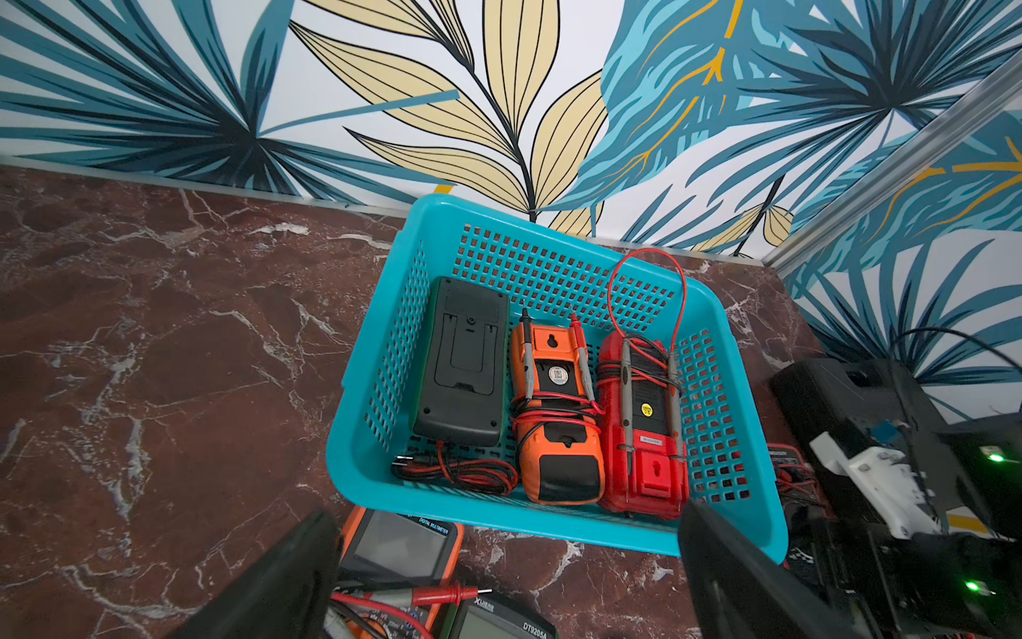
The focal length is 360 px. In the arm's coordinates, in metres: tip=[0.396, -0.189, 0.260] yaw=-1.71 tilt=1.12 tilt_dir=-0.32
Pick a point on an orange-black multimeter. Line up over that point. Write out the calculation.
Orange-black multimeter: pixel (399, 551)
Spot straight below the gripper: (408, 564)
Offset right in the image ≈ -0.007 m
Offset up in the image ≈ 0.007 m
Image right, in the arm's axes = (cos(yaw), sin(yaw)) = (cos(-1.71), sin(-1.71)) = (-0.139, -0.990)
Image up, in the arm's axes = (-sin(yaw), cos(yaw)) = (0.990, -0.139)
Move = offset right × image right + offset up × image up = -0.007 × (-0.139, -0.990) + 0.007 × (0.990, -0.139) = (0.008, 0.006) m
Goal = tip + move = (0.396, -0.189) + (0.008, 0.006) = (0.404, -0.183) m
Distance to move = √(0.008² + 0.006²) = 0.010 m
Lined up to begin with (within 0.02 m)? 0.010 < 0.02, so yes
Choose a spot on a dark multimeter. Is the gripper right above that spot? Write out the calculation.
Dark multimeter: pixel (487, 617)
Spot straight below the gripper: (408, 564)
Offset right in the image ≈ 0.064 m
Offset up in the image ≈ -0.029 m
Image right, in the arm's axes = (cos(yaw), sin(yaw)) = (cos(-1.71), sin(-1.71)) = (-0.139, -0.990)
Image up, in the arm's axes = (-sin(yaw), cos(yaw)) = (0.990, -0.139)
Move = offset right × image right + offset up × image up = 0.064 × (-0.139, -0.990) + (-0.029) × (0.990, -0.139) = (-0.038, -0.059) m
Goal = tip + move = (0.396, -0.189) + (-0.038, -0.059) = (0.358, -0.248) m
Distance to move = √((-0.038)² + (-0.059)²) = 0.070 m
Lined up (within 0.02 m)? 0.070 ≥ 0.02, so no
